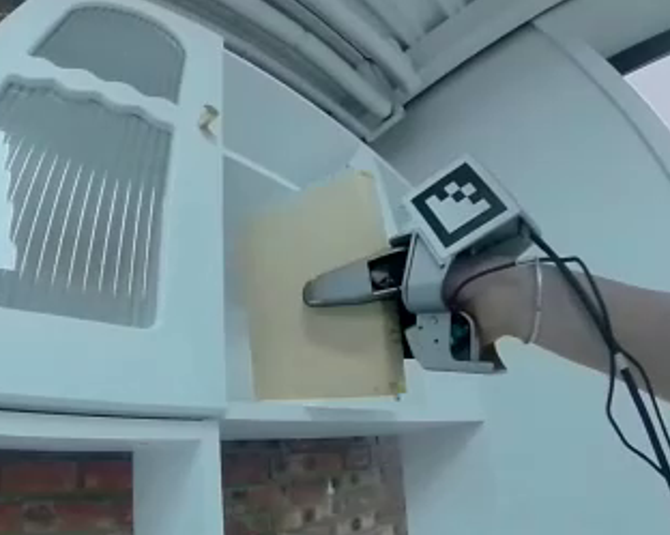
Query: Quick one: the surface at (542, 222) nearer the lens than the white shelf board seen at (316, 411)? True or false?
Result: false
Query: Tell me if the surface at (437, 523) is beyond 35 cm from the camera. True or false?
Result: true
